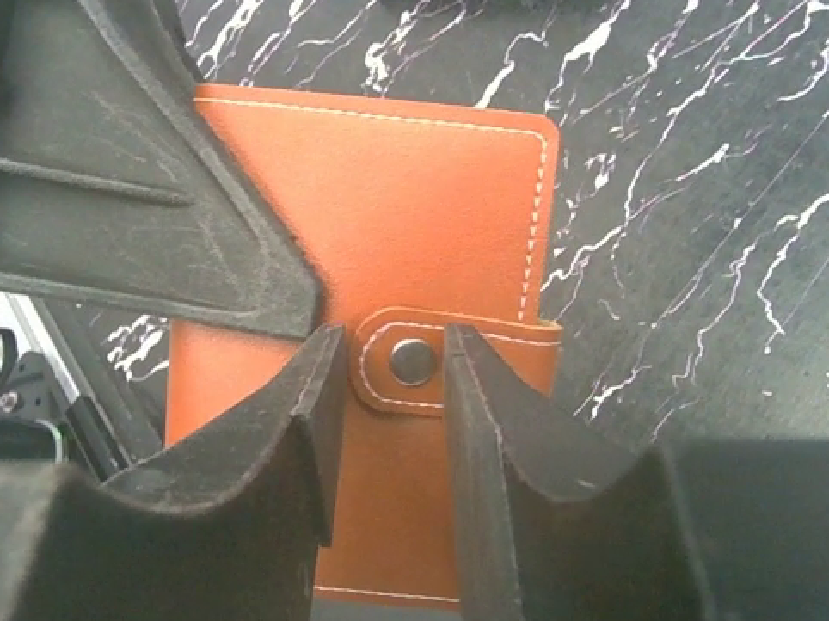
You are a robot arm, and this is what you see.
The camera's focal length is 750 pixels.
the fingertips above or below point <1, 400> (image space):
above
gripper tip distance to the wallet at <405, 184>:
3 cm
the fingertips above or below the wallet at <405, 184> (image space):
below
